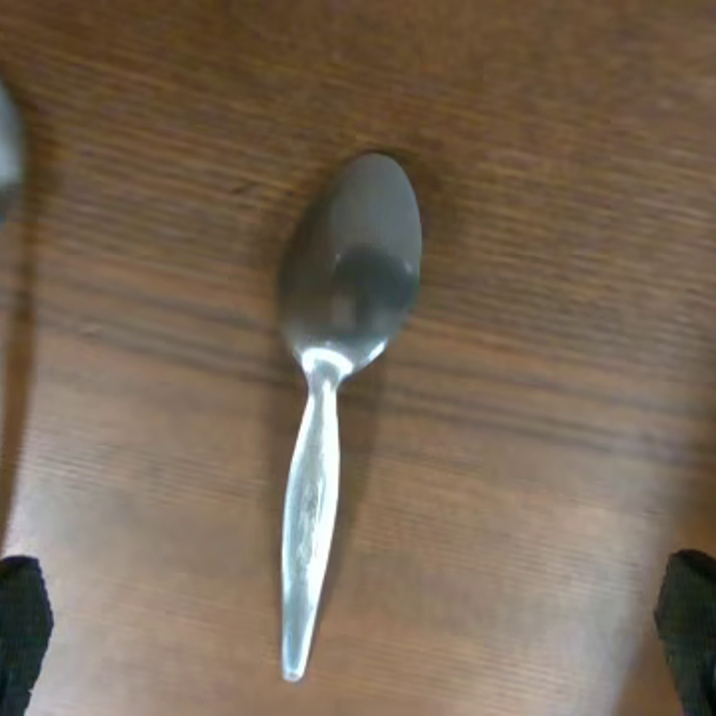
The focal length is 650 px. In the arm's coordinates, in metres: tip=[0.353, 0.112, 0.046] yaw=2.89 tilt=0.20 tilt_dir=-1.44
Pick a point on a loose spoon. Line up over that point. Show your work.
Loose spoon: at (341, 358)
Spot straight below the gripper: (373, 441)
Error right in the picture ≈ -0.007 m
Error up in the picture ≈ 0.021 m
Picture right, in the arm's axes = (cos(yaw), sin(yaw)) = (cos(2.89), sin(2.89)) = (-0.969, 0.249)
Picture up, in the arm's axes = (-sin(yaw), cos(yaw)) = (-0.249, -0.969)
Move = error right × picture right + error up × picture up = -0.007 × (-0.969, 0.249) + 0.021 × (-0.249, -0.969) = (0.002, -0.022) m
Goal = tip + move = (0.353, 0.112) + (0.002, -0.022) = (0.355, 0.090) m
Distance to move = √(0.002² + (-0.022)²) = 0.022 m
Lined up before the move (within 0.02 m)? 0.022 ≥ 0.02, so no
